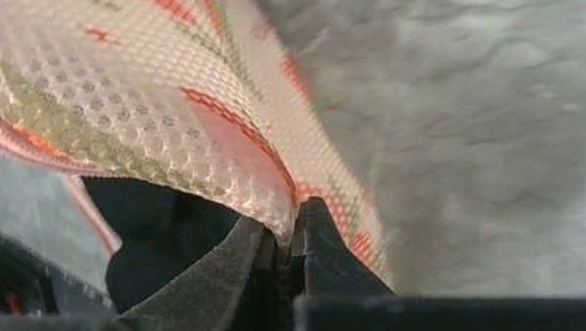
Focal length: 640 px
Looking at this photo, what's the depth of point (134,161)?
Answer: 129 mm
Looking at this photo, what's the depth of point (416,290)?
Answer: 247 mm
Looking at this photo, what's the depth of point (526,32)?
Answer: 183 mm
Looking at this photo, what's the depth of point (279,262)?
Answer: 103 mm
Looking at this photo, what's the depth of point (72,141)?
Answer: 126 mm
